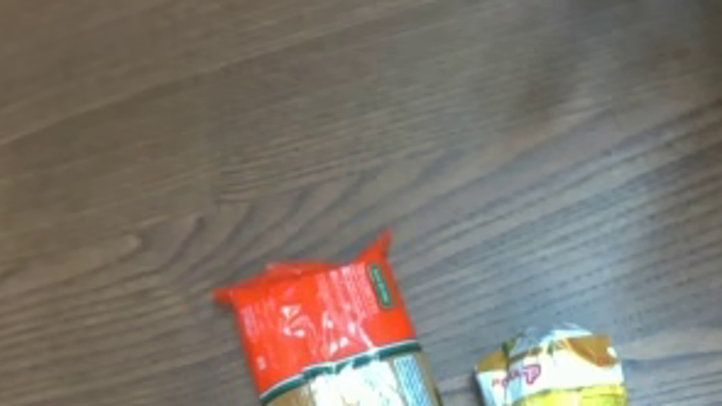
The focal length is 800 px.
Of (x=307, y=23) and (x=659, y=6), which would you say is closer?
(x=659, y=6)

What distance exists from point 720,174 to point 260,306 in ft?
0.778

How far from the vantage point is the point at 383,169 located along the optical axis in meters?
0.439

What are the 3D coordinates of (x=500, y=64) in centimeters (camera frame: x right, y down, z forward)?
(7.5, -7.5, 45.0)

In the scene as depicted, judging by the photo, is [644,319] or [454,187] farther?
[454,187]

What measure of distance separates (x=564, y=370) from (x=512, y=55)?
191 mm

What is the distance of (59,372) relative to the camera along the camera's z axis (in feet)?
1.399

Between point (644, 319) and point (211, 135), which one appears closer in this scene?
point (644, 319)

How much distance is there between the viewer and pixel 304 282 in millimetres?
382

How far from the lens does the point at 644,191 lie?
1.351 feet

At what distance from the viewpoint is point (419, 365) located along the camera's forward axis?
37.1 centimetres

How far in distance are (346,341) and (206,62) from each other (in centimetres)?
20.7

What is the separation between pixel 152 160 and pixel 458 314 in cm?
19.9

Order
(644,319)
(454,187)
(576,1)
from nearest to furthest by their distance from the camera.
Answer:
1. (644,319)
2. (454,187)
3. (576,1)

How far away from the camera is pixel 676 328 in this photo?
38.6 centimetres

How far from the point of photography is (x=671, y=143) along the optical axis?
0.419 meters

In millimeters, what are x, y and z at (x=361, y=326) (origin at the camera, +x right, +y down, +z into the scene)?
(-1, 58, 370)

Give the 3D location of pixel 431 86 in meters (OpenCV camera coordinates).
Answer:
(0.038, -0.064, 0.452)

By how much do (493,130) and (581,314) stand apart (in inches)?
4.27

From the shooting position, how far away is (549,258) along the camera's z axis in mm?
407

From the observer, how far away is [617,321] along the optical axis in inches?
15.38

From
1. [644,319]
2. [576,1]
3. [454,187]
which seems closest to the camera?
[644,319]

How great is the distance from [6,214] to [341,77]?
0.218 m
